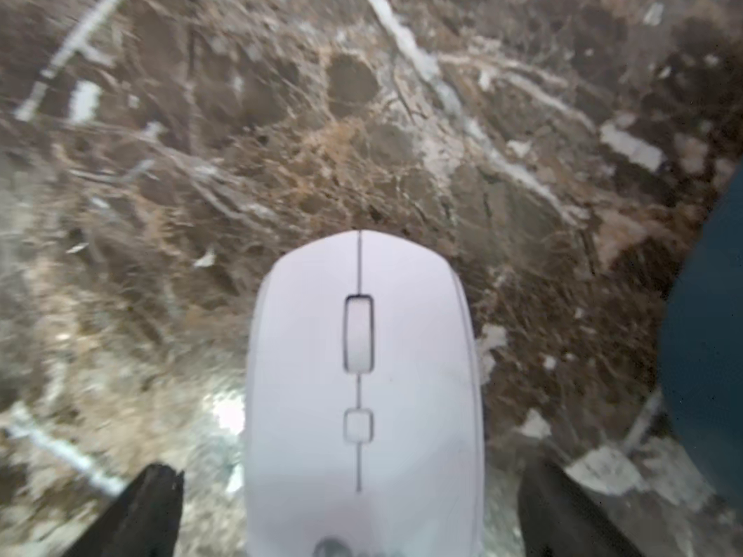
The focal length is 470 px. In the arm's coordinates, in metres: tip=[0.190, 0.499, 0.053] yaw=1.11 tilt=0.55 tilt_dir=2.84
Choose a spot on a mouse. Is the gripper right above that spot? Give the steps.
Mouse: pixel (362, 383)
Where the gripper would land: (348, 473)
Error right in the picture ≈ 0.002 m
Error up in the picture ≈ 0.018 m
Picture right, in the arm's axes = (cos(yaw), sin(yaw)) = (cos(1.11), sin(1.11)) = (0.445, 0.896)
Picture up, in the arm's axes = (-sin(yaw), cos(yaw)) = (-0.896, 0.445)
Move = error right · picture right + error up · picture up = 0.002 · (0.445, 0.896) + 0.018 · (-0.896, 0.445) = (-0.015, 0.010) m
New position = tip + move = (0.190, 0.499) + (-0.015, 0.010) = (0.175, 0.509) m
Distance to move = √((-0.015)² + 0.010²) = 0.018 m
Lined up (within 0.02 m)? 0.018 < 0.02, so yes
